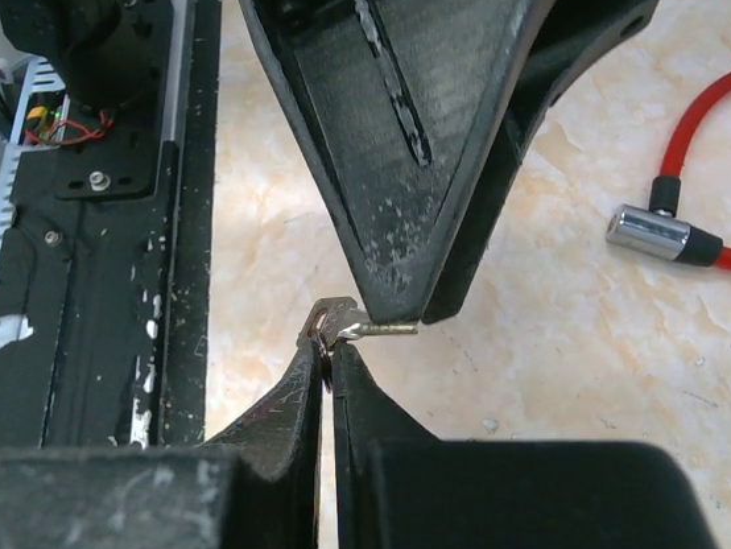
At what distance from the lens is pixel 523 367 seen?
0.306 metres

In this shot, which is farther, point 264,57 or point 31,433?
point 31,433

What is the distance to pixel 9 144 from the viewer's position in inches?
14.92

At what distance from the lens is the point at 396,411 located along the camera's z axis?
9.4cm

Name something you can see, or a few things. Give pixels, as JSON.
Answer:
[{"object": "key", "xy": [367, 323]}]

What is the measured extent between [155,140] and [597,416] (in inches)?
13.53

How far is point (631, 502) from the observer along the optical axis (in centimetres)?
3.3

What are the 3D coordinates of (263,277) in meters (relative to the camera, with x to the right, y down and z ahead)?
(-0.066, 0.002, 0.334)

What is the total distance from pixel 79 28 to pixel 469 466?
0.359m

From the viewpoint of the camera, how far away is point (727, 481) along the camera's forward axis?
10.97 inches

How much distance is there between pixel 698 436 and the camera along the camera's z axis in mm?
288

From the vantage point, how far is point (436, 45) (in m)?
0.110

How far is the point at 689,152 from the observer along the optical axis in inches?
14.33

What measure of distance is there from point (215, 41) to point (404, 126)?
375mm

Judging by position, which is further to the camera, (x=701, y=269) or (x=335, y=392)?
(x=701, y=269)

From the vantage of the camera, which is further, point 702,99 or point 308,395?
point 702,99

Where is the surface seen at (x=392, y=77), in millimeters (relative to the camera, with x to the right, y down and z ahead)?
(6, -42, 112)

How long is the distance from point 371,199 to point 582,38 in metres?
0.088
